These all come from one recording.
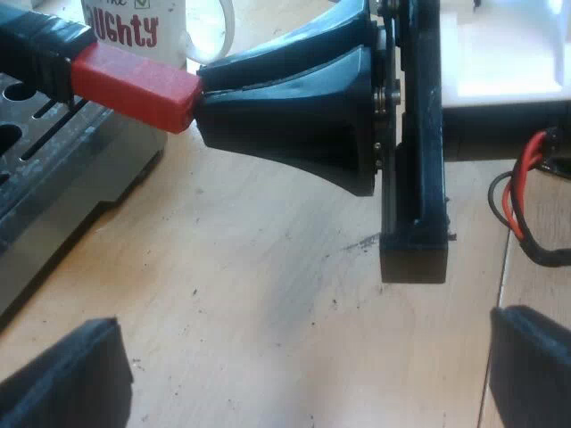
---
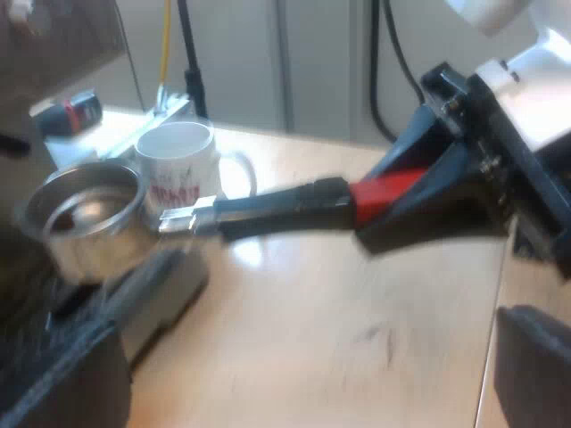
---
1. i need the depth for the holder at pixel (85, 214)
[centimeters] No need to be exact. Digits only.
28
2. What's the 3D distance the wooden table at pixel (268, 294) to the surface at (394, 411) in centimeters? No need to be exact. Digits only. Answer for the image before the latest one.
10
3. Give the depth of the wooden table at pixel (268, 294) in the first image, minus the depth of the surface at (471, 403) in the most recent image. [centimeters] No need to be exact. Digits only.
-7
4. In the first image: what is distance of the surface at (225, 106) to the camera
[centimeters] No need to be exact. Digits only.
19
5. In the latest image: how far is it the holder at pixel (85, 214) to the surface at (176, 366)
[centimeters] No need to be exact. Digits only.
19
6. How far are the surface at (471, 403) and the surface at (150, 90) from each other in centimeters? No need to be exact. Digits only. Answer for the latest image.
95
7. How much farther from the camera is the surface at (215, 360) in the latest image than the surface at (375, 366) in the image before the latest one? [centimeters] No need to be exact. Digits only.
13
